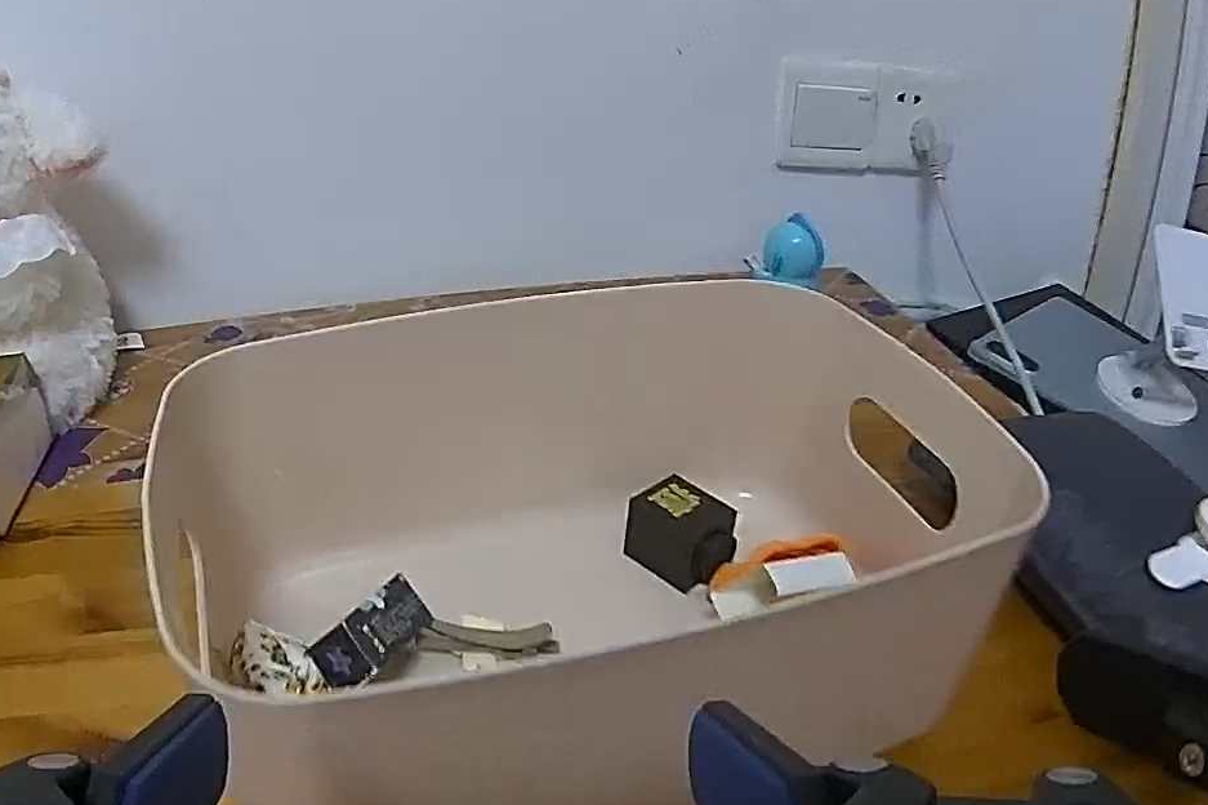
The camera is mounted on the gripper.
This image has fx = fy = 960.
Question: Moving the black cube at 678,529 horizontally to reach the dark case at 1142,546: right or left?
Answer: right

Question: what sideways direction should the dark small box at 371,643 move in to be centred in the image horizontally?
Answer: right

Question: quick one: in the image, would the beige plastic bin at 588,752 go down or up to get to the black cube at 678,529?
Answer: up

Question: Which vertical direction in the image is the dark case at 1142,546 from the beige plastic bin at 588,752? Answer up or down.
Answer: up

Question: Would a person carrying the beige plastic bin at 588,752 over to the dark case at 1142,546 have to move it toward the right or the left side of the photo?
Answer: right

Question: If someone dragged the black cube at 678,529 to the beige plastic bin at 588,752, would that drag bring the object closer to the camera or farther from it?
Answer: closer

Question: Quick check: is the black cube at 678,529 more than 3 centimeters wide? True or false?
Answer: True.

